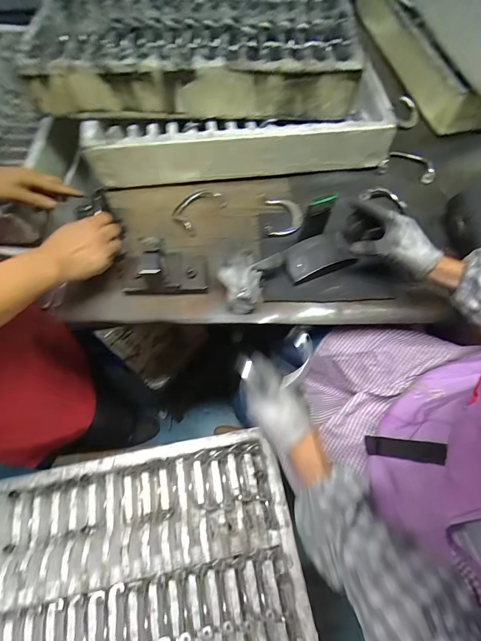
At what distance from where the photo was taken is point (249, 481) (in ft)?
2.11

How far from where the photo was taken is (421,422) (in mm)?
416

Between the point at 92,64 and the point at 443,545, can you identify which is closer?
the point at 443,545

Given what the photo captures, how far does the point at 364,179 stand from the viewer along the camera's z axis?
656 millimetres

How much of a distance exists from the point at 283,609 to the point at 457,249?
2.357 feet

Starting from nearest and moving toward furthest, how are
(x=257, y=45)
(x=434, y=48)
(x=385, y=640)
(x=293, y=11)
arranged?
(x=385, y=640) → (x=257, y=45) → (x=293, y=11) → (x=434, y=48)

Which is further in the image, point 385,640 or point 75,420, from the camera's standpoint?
point 75,420

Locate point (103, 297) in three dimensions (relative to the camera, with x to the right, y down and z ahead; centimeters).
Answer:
(-21.7, -3.7, 52.3)

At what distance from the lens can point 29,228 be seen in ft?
1.99

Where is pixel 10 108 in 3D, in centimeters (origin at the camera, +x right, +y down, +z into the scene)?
(-48.3, -44.4, 69.1)

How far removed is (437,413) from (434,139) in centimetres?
60.5

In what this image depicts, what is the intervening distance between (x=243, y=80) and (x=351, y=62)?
167 mm

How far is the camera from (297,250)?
1.732 feet

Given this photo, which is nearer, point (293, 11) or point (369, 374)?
point (369, 374)

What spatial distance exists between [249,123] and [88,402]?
63.3 cm

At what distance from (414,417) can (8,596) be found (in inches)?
27.71

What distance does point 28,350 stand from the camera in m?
0.53

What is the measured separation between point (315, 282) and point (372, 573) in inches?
14.60

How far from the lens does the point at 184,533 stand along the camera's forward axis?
588mm

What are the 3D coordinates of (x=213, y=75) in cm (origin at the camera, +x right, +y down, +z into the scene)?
(-4.2, -37.6, 50.5)

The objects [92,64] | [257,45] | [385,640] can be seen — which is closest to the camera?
[385,640]

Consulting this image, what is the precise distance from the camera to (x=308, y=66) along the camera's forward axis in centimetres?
49.0

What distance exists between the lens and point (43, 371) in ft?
1.85
